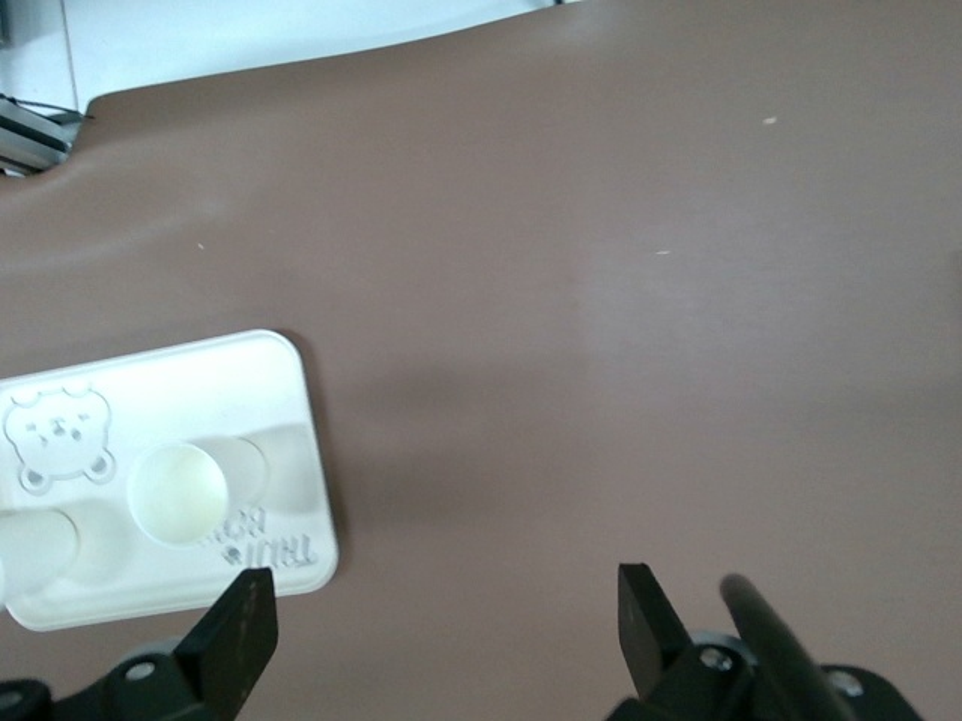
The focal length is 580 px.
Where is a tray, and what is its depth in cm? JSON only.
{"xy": [295, 395], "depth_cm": 48.1}
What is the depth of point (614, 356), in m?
0.456
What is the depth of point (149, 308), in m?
0.497
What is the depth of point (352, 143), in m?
0.474
